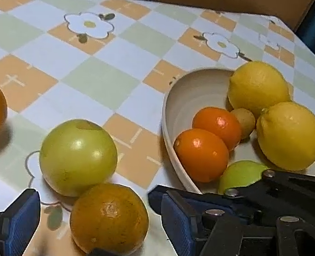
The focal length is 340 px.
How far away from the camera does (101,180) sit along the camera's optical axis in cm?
19.5

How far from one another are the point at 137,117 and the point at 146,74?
63 mm

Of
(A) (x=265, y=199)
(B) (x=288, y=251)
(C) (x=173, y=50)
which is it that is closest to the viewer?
(B) (x=288, y=251)

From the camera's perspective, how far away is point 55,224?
0.194 metres

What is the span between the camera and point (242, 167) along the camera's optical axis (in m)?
0.231

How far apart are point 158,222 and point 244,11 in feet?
1.859

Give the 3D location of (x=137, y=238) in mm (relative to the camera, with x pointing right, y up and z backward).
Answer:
(-9, -59, -176)

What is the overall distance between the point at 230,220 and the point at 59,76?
220 mm

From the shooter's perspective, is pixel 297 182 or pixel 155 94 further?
pixel 155 94

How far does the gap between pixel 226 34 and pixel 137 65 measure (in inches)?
7.72

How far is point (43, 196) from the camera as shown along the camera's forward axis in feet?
0.669

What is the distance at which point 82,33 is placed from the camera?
34.5 cm

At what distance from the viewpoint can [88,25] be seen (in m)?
0.361

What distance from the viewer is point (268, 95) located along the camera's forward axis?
0.988 ft

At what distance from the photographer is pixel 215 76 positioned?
0.332 m

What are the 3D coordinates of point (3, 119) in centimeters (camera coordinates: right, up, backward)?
(-9.9, 0.5, -20.6)

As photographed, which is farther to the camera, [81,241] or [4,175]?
[4,175]
